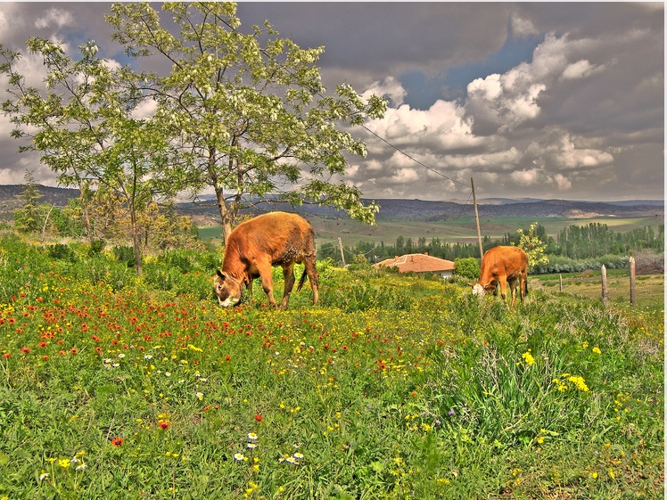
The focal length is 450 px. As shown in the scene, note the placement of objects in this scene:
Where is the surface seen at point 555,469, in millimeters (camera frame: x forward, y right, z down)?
(4346, 2133, 2104)

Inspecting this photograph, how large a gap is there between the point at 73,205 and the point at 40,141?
13.4 m

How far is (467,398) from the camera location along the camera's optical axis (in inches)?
203

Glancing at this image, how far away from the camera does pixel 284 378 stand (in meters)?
6.21

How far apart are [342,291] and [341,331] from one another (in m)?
6.59

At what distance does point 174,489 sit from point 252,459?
2.59 feet

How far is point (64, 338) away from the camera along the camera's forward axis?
633 centimetres

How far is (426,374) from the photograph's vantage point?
600cm

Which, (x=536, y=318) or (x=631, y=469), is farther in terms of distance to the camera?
(x=536, y=318)

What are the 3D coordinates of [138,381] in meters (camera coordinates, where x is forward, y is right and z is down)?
(5.80, -2.54, 1.70)

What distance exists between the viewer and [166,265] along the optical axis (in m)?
17.5

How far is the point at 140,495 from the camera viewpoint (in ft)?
12.5

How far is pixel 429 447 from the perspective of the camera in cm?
405

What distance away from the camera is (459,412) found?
17.1ft

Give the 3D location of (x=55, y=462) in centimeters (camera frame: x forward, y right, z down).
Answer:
(410, -256, 196)

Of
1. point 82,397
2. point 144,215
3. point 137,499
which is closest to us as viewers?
point 137,499

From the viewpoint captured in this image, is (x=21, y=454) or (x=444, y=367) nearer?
(x=21, y=454)

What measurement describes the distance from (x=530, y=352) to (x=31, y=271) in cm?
1072

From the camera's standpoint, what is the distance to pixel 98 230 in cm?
5062

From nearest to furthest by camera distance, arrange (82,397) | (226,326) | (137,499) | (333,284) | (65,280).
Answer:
(137,499) < (82,397) < (226,326) < (65,280) < (333,284)

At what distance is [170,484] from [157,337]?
3.16 metres

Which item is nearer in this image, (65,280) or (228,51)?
(65,280)

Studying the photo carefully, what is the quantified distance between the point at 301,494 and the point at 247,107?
1746 centimetres
